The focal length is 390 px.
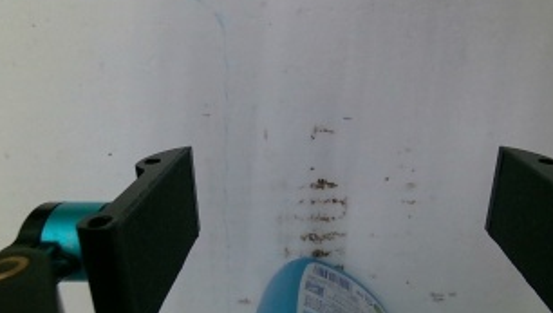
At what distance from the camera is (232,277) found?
0.26m

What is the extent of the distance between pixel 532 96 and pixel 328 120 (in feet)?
0.40

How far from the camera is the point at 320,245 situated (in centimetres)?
25.1

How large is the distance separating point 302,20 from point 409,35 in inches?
2.54

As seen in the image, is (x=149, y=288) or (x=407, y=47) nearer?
(x=149, y=288)

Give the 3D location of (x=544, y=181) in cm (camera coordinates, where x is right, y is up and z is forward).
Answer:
(5.9, -0.6, 8.2)

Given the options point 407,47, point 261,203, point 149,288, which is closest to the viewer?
point 149,288

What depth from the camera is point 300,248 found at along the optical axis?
0.831 feet

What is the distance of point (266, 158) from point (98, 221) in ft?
0.58

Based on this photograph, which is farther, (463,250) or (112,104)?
(112,104)

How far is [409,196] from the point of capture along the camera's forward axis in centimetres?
23.9

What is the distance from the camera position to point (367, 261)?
0.812 ft

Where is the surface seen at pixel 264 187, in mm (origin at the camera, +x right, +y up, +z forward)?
(-7, -20, 253)

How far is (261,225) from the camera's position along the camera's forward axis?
256mm

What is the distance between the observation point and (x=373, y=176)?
24.1 cm

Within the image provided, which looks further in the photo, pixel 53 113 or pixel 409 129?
pixel 53 113

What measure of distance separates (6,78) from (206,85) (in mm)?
133

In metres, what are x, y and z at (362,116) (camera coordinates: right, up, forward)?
(0.053, 0.024, 0.238)

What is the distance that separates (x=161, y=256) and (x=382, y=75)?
185mm

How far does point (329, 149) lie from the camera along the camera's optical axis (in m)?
0.24

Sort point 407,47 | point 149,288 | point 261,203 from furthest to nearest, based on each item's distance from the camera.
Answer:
point 261,203 > point 407,47 > point 149,288

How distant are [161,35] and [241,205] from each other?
118mm

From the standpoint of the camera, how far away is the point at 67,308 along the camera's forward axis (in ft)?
0.93
